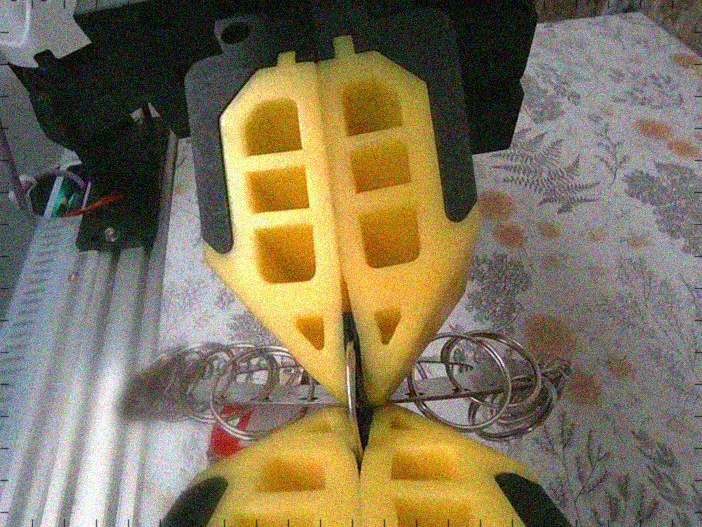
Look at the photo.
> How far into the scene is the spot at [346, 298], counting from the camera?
about 7.8 cm
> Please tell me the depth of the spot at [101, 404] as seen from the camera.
about 31.6 cm
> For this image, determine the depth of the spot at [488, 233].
about 40.4 cm
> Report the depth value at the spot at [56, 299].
about 37.2 cm
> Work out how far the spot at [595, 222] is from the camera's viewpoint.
about 40.9 cm
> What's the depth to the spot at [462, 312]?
about 35.4 cm
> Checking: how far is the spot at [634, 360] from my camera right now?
about 32.4 cm
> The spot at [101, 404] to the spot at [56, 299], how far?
about 11.8 cm
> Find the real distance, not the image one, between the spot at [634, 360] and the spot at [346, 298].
about 33.5 cm
